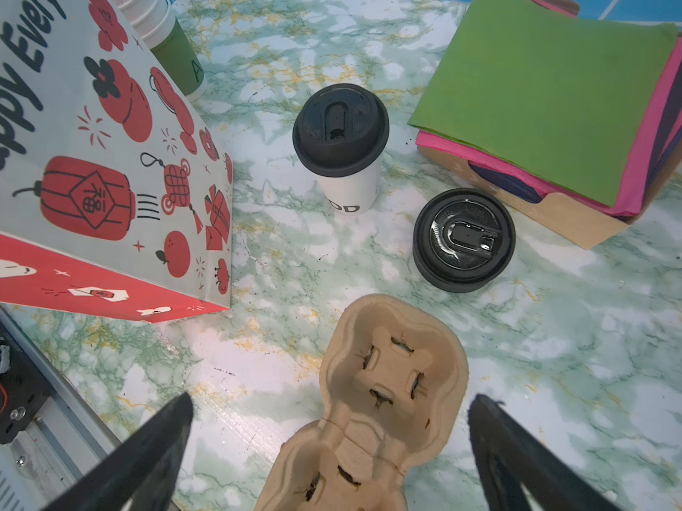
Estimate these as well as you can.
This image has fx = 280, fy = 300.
Query: Is the black lid @ (x=340, y=126) beyond where the jaws end up after a 0.1 m advance along their pointing direction? (yes/no)
Result: Yes
Query: In this picture, the black lid @ (x=340, y=126) is left of the gripper or right?
Result: Right
Query: I'm the arm. In my wrist camera, how far is the black lid @ (x=340, y=126) above or below where I'm pointing?
Result: Up 0.064 m
